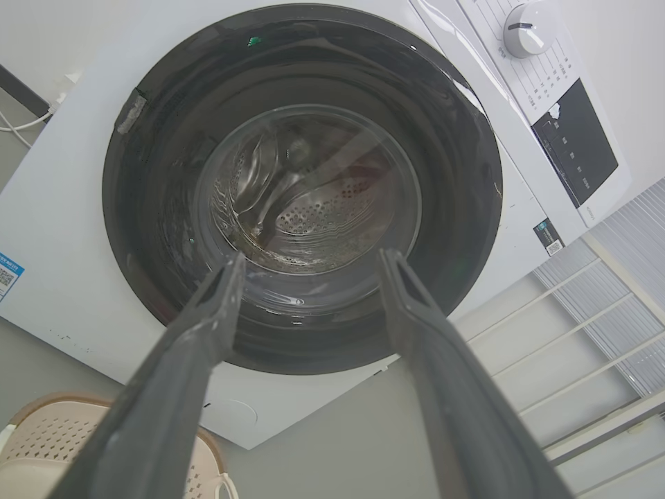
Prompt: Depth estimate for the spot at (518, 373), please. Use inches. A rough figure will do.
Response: It's roughly 72 inches from the lens.

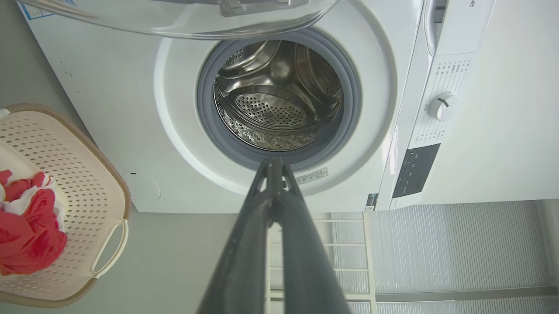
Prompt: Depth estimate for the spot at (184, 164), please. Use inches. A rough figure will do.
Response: It's roughly 21 inches from the lens.

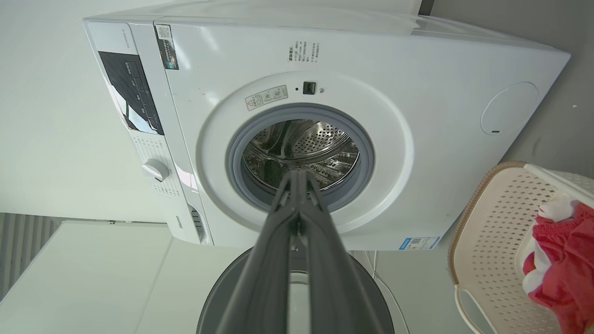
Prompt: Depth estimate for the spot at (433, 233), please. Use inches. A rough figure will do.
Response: It's roughly 27 inches from the lens.

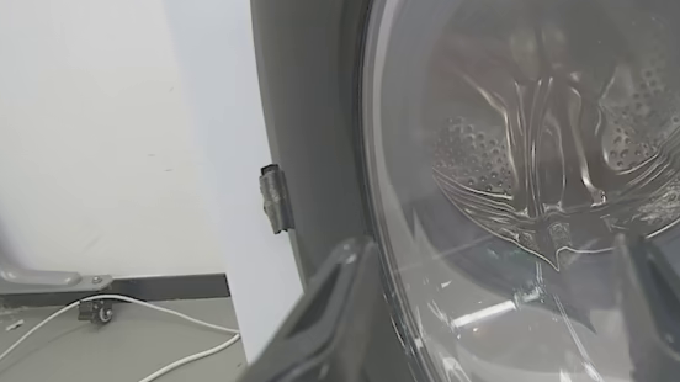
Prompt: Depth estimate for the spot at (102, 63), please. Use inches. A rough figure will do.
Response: It's roughly 43 inches from the lens.

